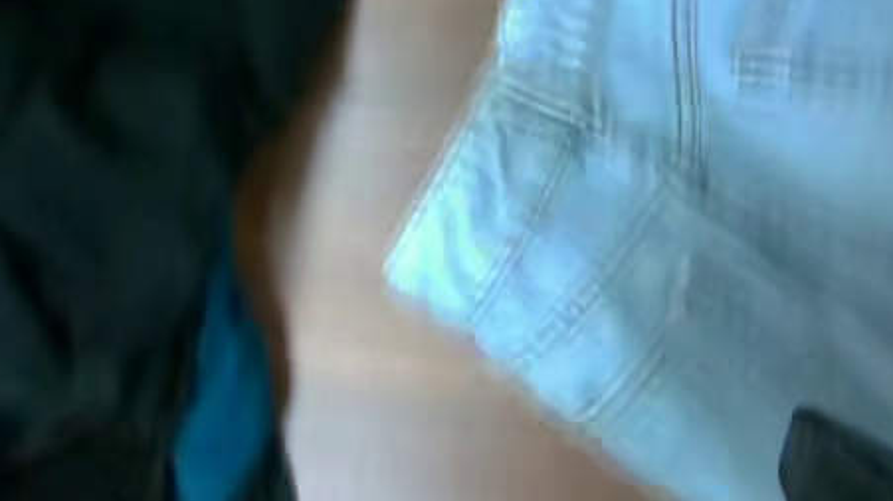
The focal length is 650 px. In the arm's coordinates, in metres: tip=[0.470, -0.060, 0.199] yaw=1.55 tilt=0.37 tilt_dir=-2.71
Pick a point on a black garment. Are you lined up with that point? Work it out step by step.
Black garment: pixel (86, 28)
Where the gripper would land: (539, 255)
Error right in the picture ~ -0.183 m
Error up in the picture ~ 0.084 m
Picture right, in the arm's axes = (cos(yaw), sin(yaw)) = (cos(1.55), sin(1.55)) = (0.021, 1.000)
Picture up, in the arm's axes = (-sin(yaw), cos(yaw)) = (-1.000, 0.021)
Move = error right * picture right + error up * picture up = -0.183 * (0.021, 1.000) + 0.084 * (-1.000, 0.021) = (-0.088, -0.181) m
New position = tip + move = (0.470, -0.060) + (-0.088, -0.181) = (0.382, -0.241) m
Distance to move = sqrt((-0.088)**2 + (-0.181)**2) = 0.201 m
Lined up (within 0.02 m)? 0.201 >= 0.02, so no
